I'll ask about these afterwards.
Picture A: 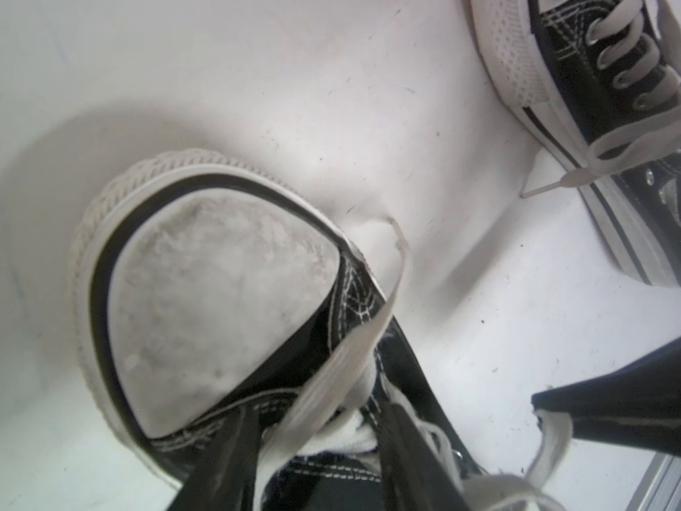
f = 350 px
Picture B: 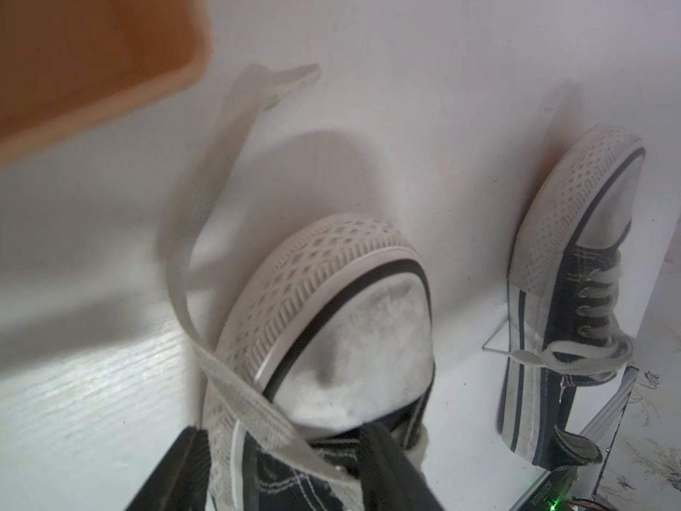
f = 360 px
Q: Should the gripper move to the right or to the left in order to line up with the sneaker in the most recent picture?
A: Right
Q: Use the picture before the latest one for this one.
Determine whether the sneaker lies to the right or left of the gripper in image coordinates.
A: Left
